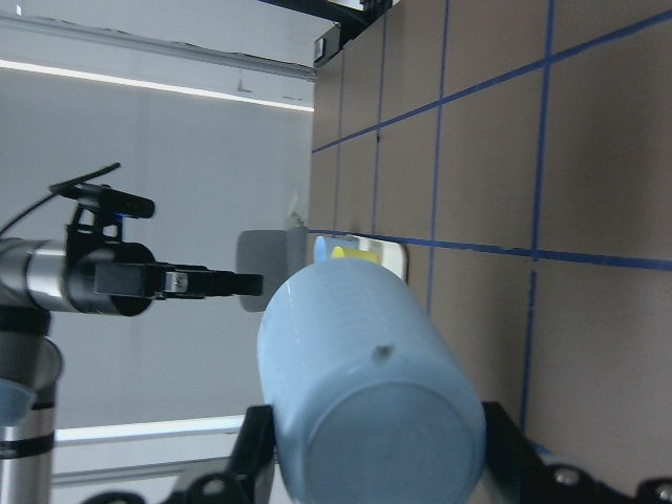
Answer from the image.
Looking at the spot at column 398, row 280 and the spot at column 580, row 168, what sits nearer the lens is the spot at column 398, row 280.
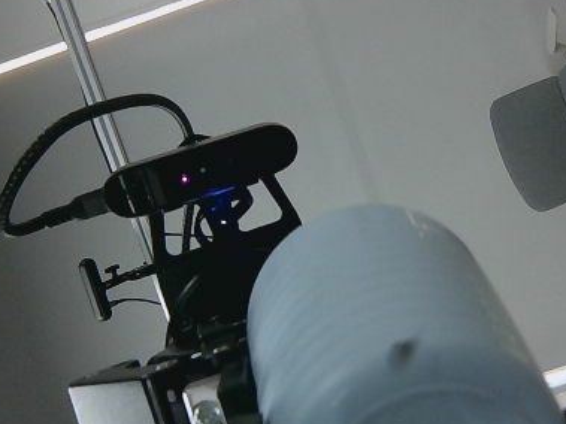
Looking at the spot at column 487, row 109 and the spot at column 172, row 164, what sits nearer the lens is the spot at column 172, row 164.
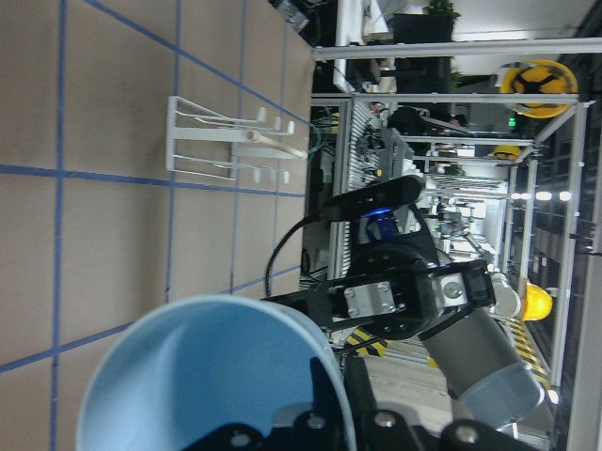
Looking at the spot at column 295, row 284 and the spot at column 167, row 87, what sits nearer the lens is the spot at column 167, row 87.
